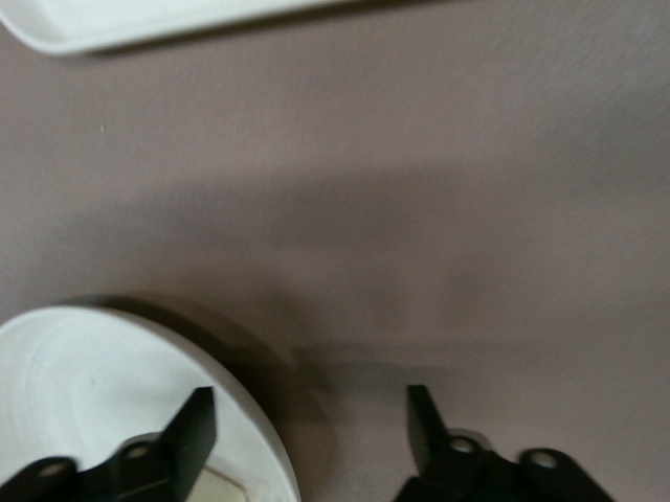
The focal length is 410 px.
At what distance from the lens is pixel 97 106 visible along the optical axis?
0.176 metres

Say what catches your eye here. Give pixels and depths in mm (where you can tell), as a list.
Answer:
- bun (215,489)
- plate (93,386): 217 mm

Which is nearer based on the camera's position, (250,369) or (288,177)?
(288,177)

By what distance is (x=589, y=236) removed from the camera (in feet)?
0.448

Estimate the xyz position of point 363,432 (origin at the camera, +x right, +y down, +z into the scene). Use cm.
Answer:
(1.2, 8.3, 18.6)

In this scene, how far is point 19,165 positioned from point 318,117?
0.520 ft

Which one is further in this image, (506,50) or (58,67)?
(58,67)

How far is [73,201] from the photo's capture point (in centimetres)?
19.6

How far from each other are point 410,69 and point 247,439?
0.573 ft

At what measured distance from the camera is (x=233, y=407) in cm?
17.9

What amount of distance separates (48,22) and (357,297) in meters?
0.170

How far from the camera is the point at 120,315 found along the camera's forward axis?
186 millimetres

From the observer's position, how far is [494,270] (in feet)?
0.488

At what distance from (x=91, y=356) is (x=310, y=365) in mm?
119

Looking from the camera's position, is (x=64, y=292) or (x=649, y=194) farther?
(x=64, y=292)

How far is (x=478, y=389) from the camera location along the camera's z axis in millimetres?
164

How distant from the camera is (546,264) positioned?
0.143 m

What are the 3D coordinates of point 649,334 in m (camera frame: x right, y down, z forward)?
(0.109, 0.028, 0.140)
